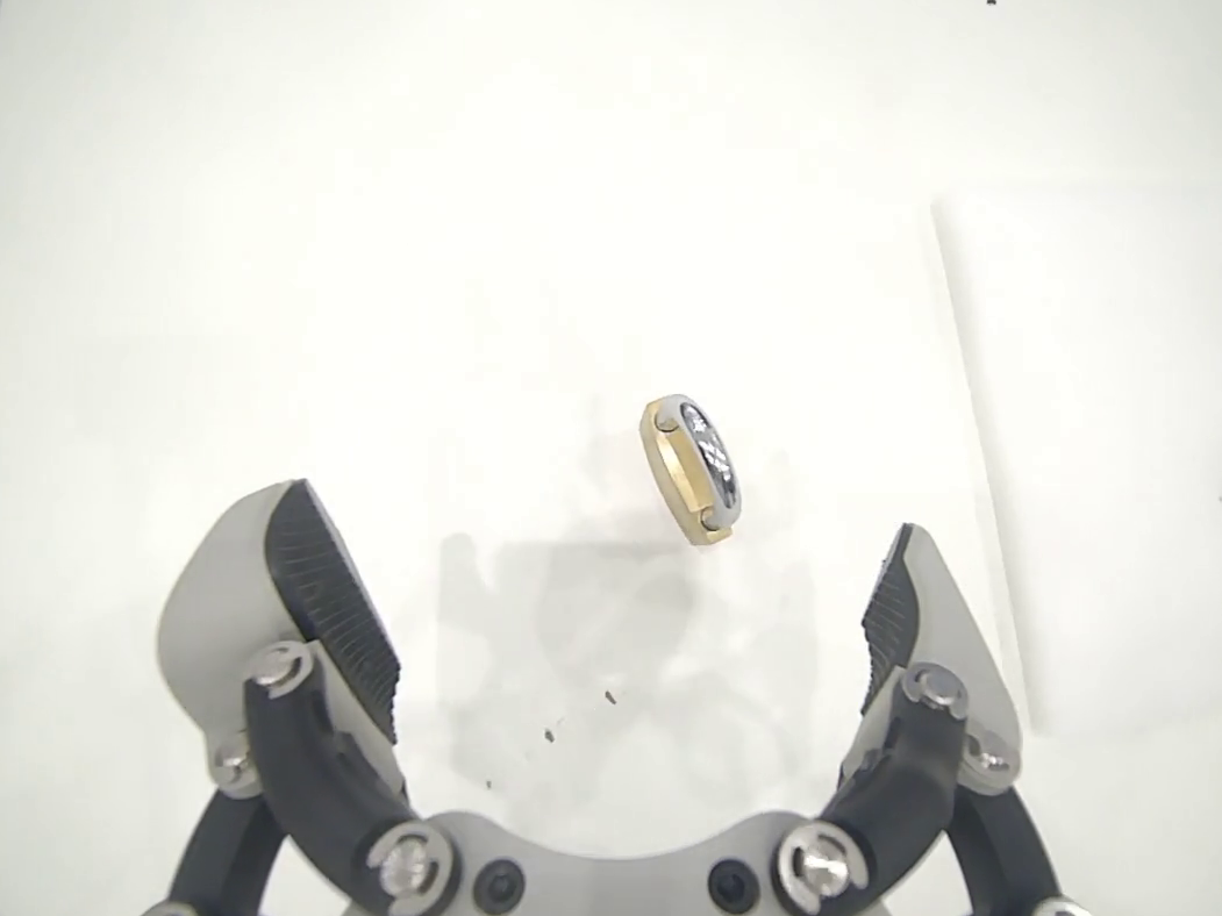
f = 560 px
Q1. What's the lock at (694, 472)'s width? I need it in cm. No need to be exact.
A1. Approximately 2cm

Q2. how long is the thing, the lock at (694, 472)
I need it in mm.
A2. Approximately 45mm

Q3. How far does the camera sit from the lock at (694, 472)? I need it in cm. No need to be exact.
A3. Approximately 16cm

